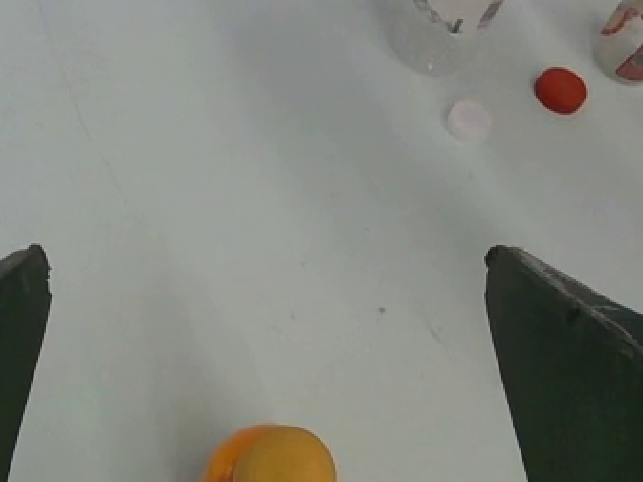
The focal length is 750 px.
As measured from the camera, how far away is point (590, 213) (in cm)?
55.9

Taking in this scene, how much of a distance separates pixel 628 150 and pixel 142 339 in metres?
0.402

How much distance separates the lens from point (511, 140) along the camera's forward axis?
0.575 m

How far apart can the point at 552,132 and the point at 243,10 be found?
0.855 feet

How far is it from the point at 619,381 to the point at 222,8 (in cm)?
53.4

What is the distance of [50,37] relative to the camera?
52.7cm

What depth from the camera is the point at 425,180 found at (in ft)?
1.768

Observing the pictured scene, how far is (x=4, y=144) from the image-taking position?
478 mm

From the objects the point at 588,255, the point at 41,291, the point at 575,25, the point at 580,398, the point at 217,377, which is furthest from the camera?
the point at 575,25

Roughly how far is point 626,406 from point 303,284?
388 millimetres

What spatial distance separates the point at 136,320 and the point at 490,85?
1.107ft

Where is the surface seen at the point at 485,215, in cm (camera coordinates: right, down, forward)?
(11.5, -1.9, 53.7)

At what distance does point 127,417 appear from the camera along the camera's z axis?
0.417 m

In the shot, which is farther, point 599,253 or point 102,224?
point 599,253

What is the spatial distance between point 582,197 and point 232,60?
280mm

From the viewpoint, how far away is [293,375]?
0.450m

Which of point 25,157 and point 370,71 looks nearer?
point 25,157

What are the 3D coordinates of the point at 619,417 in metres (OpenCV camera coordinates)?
(0.037, 0.022, 0.097)

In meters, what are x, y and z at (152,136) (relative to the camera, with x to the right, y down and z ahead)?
(-0.117, -0.072, 0.506)

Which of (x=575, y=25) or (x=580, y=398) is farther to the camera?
(x=575, y=25)

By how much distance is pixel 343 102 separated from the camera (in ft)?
1.826

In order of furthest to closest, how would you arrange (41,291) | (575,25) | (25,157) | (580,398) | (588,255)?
(575,25), (588,255), (25,157), (41,291), (580,398)

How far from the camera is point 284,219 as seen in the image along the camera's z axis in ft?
1.636
